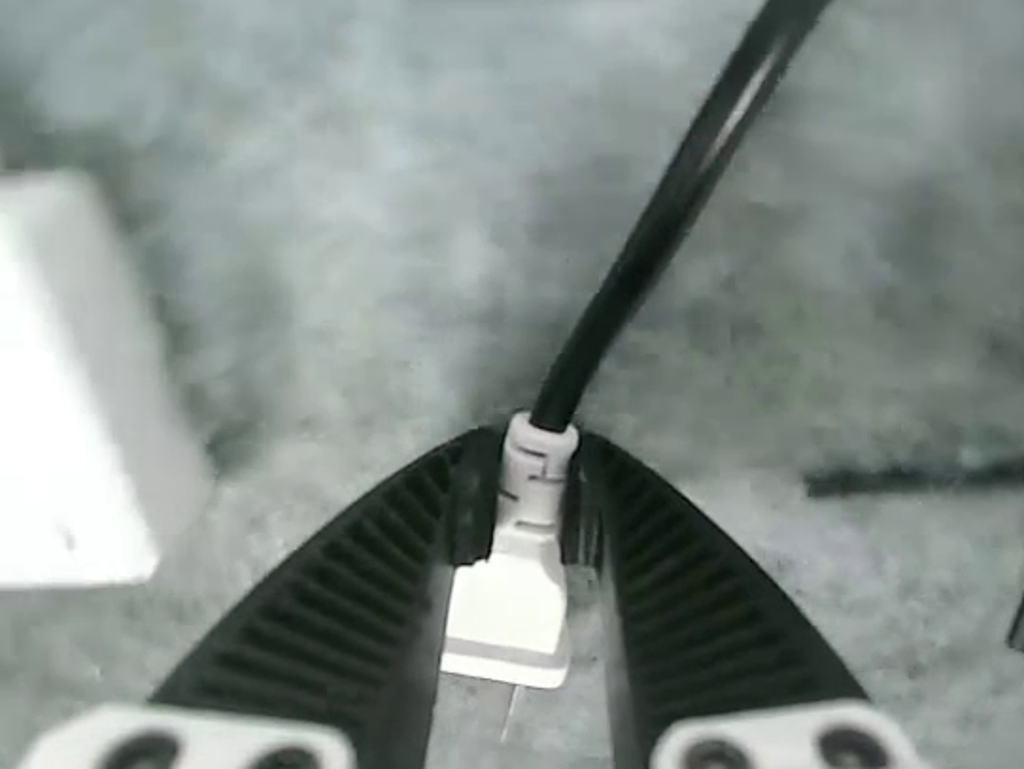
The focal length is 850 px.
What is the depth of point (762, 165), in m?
0.10
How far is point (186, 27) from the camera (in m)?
0.10
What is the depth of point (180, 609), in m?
0.13
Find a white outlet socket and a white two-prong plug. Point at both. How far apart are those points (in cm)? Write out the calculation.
White outlet socket: pixel (50, 399), depth ≈ 9.4 cm
White two-prong plug: pixel (507, 598), depth ≈ 12.0 cm
Gap in the image plane ≈ 5.7 cm
Depth gap = 12.0 - 9.4 = 2.6 cm
Total distance = √(gap in the image plane² + depth gap²) = √(5.7² + 2.6²) = 6.3 cm
